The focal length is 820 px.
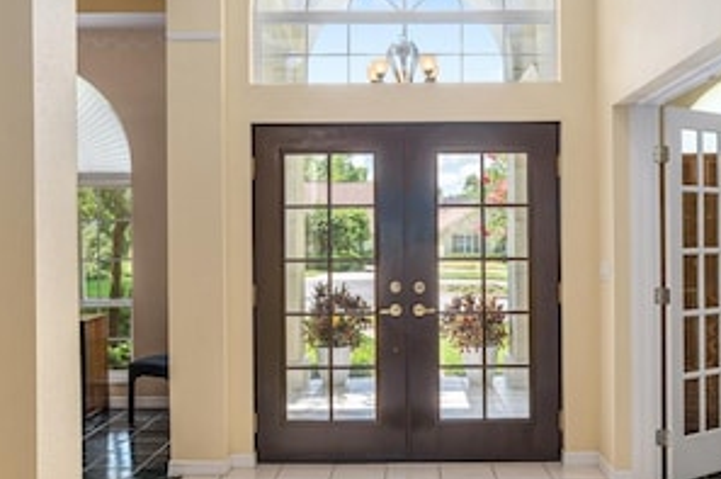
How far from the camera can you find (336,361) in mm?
4962

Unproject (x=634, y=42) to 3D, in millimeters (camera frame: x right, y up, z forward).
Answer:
(1367, 980, 3981)

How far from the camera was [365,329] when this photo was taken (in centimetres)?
495

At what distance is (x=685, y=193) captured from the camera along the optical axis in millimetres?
4446

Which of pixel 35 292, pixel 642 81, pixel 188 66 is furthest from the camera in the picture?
pixel 188 66

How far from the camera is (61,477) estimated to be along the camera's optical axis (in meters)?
2.58

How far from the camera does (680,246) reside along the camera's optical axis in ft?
14.5

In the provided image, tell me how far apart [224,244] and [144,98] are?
243 centimetres

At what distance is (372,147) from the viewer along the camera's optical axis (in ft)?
16.0

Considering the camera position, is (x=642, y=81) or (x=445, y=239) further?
(x=445, y=239)

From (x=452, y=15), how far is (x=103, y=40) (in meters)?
3.20

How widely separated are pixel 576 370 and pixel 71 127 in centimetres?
327

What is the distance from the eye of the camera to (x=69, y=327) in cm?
265

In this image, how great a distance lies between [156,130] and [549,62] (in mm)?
3347

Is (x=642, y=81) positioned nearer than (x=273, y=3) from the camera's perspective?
Yes

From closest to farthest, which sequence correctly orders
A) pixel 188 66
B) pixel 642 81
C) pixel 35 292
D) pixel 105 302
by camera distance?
pixel 35 292
pixel 642 81
pixel 188 66
pixel 105 302

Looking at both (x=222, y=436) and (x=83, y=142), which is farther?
(x=83, y=142)

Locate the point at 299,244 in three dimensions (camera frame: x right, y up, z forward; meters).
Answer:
(-0.36, -0.03, 4.96)

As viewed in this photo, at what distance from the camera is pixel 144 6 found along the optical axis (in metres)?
6.30

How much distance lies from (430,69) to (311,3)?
2.77ft

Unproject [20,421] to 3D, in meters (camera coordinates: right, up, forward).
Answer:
(-0.97, -0.52, 2.40)

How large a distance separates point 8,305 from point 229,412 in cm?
265

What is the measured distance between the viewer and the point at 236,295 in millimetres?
4884
